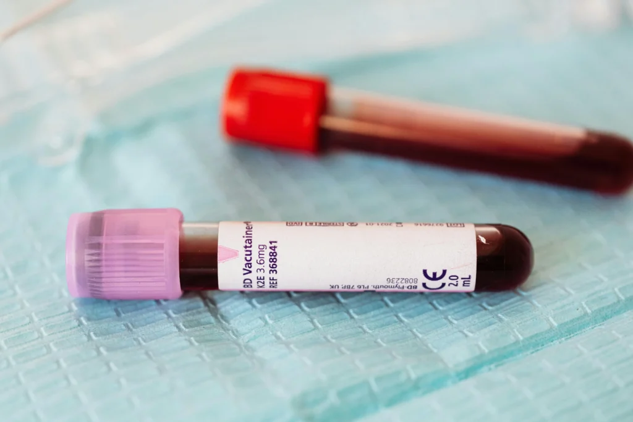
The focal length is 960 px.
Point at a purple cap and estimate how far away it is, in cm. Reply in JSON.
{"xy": [124, 254], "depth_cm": 16.9}
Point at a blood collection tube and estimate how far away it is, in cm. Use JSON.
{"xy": [287, 256], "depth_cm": 16.9}
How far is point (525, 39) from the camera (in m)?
0.24
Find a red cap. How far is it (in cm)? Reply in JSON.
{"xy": [274, 108], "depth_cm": 20.3}
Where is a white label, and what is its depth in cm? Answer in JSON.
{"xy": [347, 256], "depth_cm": 16.9}
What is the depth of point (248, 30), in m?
0.24
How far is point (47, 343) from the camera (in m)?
0.17
